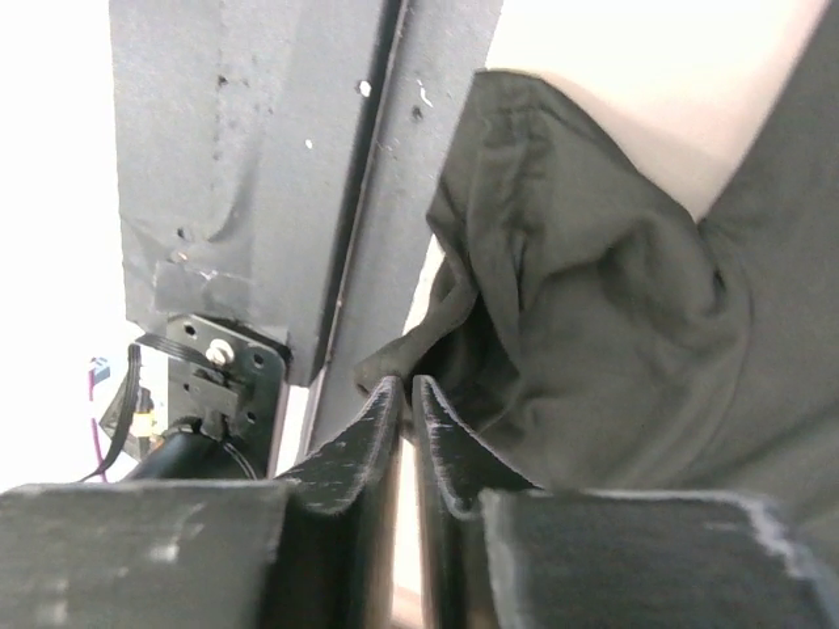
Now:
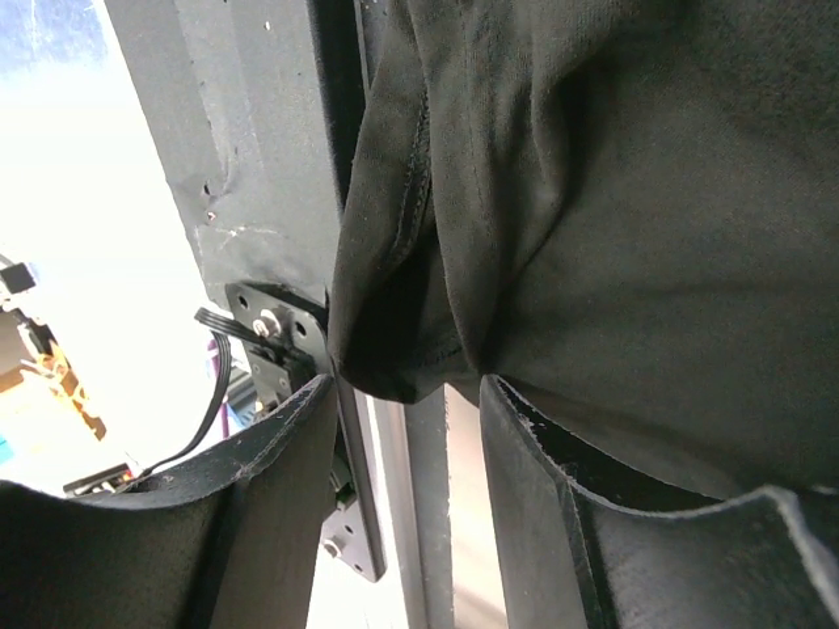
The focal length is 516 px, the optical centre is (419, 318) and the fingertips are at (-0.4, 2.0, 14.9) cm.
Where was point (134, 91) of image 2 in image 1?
[113, 131]
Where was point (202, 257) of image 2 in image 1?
[155, 288]
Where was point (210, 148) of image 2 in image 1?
[202, 204]
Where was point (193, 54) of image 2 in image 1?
[219, 135]
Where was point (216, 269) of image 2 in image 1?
[169, 300]
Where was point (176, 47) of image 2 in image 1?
[198, 123]
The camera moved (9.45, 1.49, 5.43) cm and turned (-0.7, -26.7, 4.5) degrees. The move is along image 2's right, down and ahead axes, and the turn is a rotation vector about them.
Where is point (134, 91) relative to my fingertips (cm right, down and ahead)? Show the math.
Match in image 1: (113, 131)
Lens distortion: small
With the camera's turn undone = (113, 131) rotated by (0.7, 26.7, -4.5) degrees = (371, 164)
Parallax in x = 371 − 134 = 237 px
Pixels from centre = 371 − 419 = -48 px
Depth = (focal length × move right − pixels from centre × move ahead) ÷ parallax = (516 × 9.45 − (-48) × 5.43) ÷ 237 = (4876.2 − (-260.64)) ÷ 237 = 5136.84 ÷ 237 = 21.7 cm
Right of the camera ≈ -12.2 cm
Down from the camera ≈ -9.7 cm
From the fingertips = (right, down, depth) − fingertips = (-12.2, -9.7, 21.7) − (-0.4, 2.0, 14.9) = (-11.8, -11.7, 6.8) cm
Would closing now pinch that exact spot? no
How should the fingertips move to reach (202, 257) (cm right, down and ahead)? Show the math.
Match in image 1: (155, 288)
Lens distortion: small
With the camera's turn undone = (155, 288) rotated by (0.7, 26.7, -4.5) degrees = (414, 295)
Parallax in x = 414 − 202 = 212 px
Pixels from centre = 414 − 419 = -5 px
Depth = (focal length × move right − pixels from centre × move ahead) ÷ parallax = (516 × 9.45 − (-5) × 5.43) ÷ 212 = (4876.2 − (-27.15)) ÷ 212 = 4903.35 ÷ 212 = 23.1 cm
Right of the camera = (x − centre x) × depth ÷ focal length = (202 − 419) × 23.1 ÷ 516 = -9.7 cm
Down from the camera = (y − centre y) × depth ÷ focal length = (257 − 318) × 23.1 ÷ 516 = -2.7 cm
From the fingertips = (right, down, depth) − fingertips = (-9.7, -2.7, 23.1) − (-0.4, 2.0, 14.9) = (-9.3, -4.7, 8.2) cm
Would closing now pinch that exact spot? no
